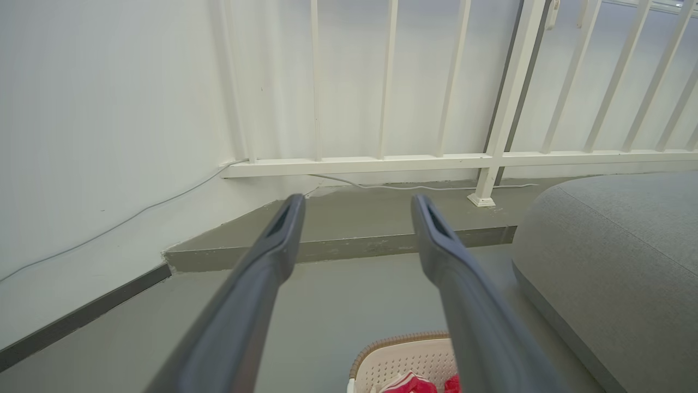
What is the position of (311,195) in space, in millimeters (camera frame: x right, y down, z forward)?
(-133, 30, 987)

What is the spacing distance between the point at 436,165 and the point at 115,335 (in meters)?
0.933

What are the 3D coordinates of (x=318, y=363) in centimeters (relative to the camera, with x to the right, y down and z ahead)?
(-5.8, 35.4, 52.8)

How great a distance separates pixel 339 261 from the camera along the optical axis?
78.0cm

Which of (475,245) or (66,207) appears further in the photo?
(475,245)

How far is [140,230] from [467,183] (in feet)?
3.581

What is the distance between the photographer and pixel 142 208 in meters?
0.611

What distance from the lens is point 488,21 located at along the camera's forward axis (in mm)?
872

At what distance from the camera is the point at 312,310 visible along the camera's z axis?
63.8 cm

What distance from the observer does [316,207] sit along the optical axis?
91.4cm

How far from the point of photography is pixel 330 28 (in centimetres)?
84.1

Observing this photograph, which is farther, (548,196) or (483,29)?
(483,29)

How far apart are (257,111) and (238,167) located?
0.178m

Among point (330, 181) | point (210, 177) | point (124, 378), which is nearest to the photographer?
point (124, 378)

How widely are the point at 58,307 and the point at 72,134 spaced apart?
0.377 m

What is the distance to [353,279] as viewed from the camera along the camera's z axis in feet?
2.368

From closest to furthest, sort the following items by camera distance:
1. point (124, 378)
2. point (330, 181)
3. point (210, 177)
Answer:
point (124, 378) < point (210, 177) < point (330, 181)

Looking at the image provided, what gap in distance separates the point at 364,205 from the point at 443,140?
1.097 ft

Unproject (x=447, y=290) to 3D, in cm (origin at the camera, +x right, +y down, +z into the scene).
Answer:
(2.8, 2.9, 7.4)

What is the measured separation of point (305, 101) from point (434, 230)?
0.903 metres

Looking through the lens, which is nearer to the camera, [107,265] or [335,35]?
[107,265]

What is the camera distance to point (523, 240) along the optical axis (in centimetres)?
61.5

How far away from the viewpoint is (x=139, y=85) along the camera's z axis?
1.760 feet
